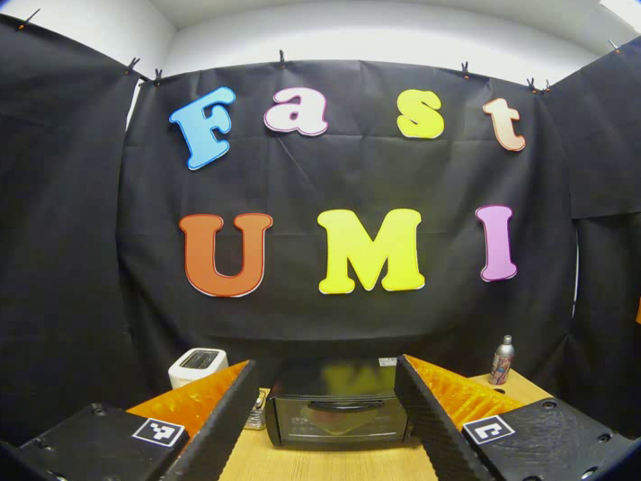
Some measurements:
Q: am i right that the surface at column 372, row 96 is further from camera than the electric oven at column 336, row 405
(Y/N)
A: Y
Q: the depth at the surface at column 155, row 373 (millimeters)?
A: 780
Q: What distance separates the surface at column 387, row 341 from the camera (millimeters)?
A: 799
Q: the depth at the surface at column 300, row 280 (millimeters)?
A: 824
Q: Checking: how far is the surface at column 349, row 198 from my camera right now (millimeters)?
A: 862
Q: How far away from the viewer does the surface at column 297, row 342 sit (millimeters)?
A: 798
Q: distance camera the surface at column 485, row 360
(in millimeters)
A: 793
